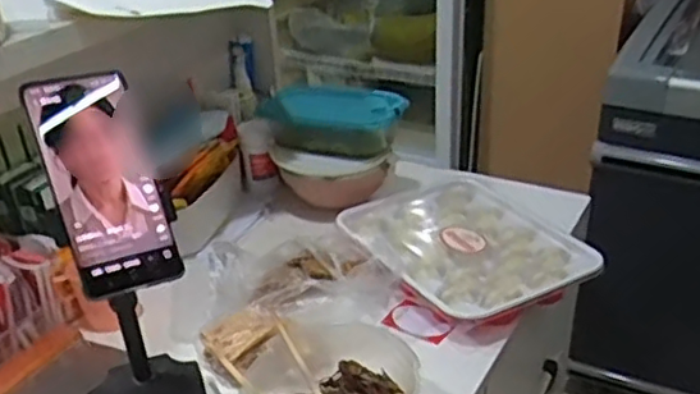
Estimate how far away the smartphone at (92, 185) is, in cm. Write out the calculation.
Opposite edges: (68, 77), (137, 290)
Real span across the line of sight: about 16.6 cm
Span in pixels = sqrt((137 - 68)^2 + (290 - 77)^2) = 224 px
Focal length: about 760 px
Depth = focal length * real span / span in pixels = 760 * 16.6 / 224 = 56.3 cm
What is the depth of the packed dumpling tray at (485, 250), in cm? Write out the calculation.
Opposite edges: (336, 220), (602, 267)
Real span across the line of sight: about 33.4 cm
Span in pixels = sqrt((602 - 336)^2 + (267 - 220)^2) = 270 px
Depth = focal length * real span / span in pixels = 760 * 33.4 / 270 = 94.0 cm
